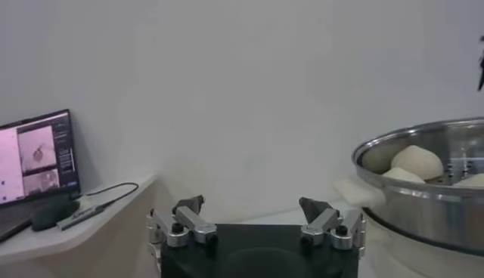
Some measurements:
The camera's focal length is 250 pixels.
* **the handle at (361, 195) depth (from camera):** 33.8 cm
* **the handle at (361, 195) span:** 7.2 cm
